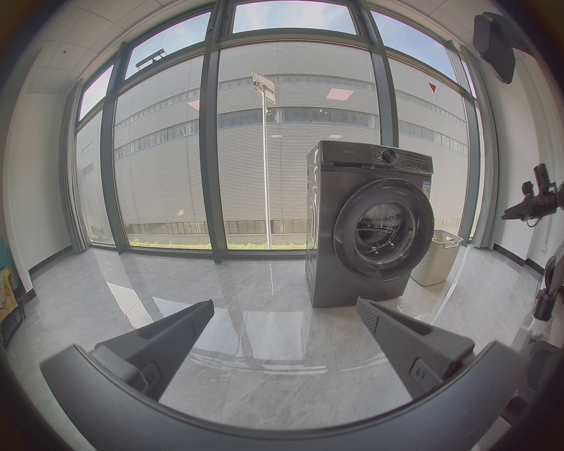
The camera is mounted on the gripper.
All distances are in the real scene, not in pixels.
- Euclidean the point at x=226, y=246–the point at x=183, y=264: 0.4 m
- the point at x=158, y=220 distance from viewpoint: 1.3 m
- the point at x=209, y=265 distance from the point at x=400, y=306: 1.4 m
